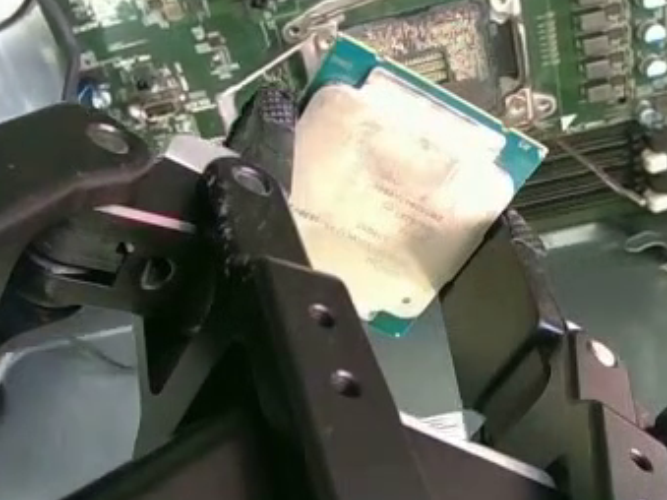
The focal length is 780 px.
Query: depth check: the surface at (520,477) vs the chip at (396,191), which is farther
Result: the chip at (396,191)
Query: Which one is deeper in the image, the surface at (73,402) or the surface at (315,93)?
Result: the surface at (73,402)
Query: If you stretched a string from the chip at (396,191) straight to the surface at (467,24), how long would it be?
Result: around 18.5 cm
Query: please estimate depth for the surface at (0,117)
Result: around 34.9 cm
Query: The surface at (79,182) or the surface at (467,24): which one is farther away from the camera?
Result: the surface at (467,24)
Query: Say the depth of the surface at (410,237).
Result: around 15.0 cm
